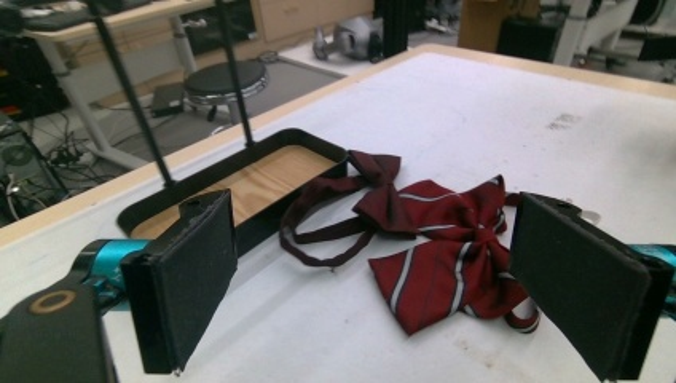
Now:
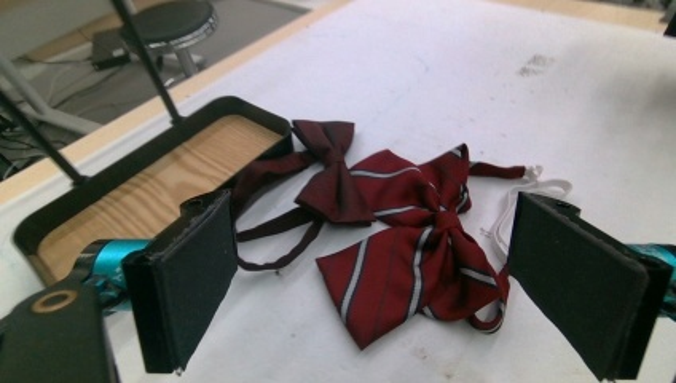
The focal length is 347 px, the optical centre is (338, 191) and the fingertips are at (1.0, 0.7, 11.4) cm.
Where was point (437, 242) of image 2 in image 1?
[476, 252]
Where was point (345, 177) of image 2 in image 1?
[394, 197]
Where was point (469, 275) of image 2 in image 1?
[506, 277]
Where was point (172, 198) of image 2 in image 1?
[242, 205]
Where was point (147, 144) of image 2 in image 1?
[223, 161]
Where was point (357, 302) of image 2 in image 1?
[405, 297]
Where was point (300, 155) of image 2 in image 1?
[353, 179]
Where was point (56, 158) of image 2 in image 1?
[157, 163]
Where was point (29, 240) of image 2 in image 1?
[127, 225]
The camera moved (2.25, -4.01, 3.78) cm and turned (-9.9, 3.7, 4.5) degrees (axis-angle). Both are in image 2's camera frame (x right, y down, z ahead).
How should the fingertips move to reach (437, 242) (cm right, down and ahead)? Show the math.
Same point in image 1: (476, 252)
Lens distortion: small
Without the rotation = (476, 252) rotated by (9.9, -3.7, -4.5) degrees = (451, 181)
Shift in y = 181 - 242 = -61 px
Pixels from centre = 181 - 191 = -10 px
Depth = (focal length * move down - pixels from centre * move ahead) / shift = (347 * (-4.01) - (-10) * 3.78) / (-61) = (-1391.47 - (-37.8)) / (-61) = -1353.67 / (-61) = 22.2 cm
Right of the camera = (x - centre x) * depth / focal length = (437 - 338) * 22.2 / 347 = 6.3 cm
Down from the camera = (y - centre y) * depth / focal length = (242 - 191) * 22.2 / 347 = 3.3 cm
From the fingertips = (right, down, depth) - fingertips = (6.3, 3.3, 22.2) - (1.0, 0.7, 11.4) = (5.3, 2.6, 10.8) cm
Is that point where the fingertips would close? no
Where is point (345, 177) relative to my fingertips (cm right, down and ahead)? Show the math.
Same point in image 1: (394, 197)
Lens distortion: small
Without the rotation = (394, 197) rotated by (9.9, -3.7, -4.5) degrees = (370, 133)
Shift in y = 133 - 177 = -44 px
Pixels from centre = 133 - 191 = -58 px
Depth = (focal length * move down - pixels from centre * move ahead) / shift = (347 * (-4.01) - (-58) * 3.78) / (-44) = (-1391.47 - (-219.24)) / (-44) = -1172.23 / (-44) = 26.6 cm
Right of the camera = (x - centre x) * depth / focal length = (345 - 338) * 26.6 / 347 = 0.5 cm
Down from the camera = (y - centre y) * depth / focal length = (177 - 191) * 26.6 / 347 = -1.1 cm
From the fingertips = (right, down, depth) - fingertips = (0.5, -1.1, 26.6) - (1.0, 0.7, 11.4) = (-0.5, -1.8, 15.2) cm
Is that point where the fingertips would close? no
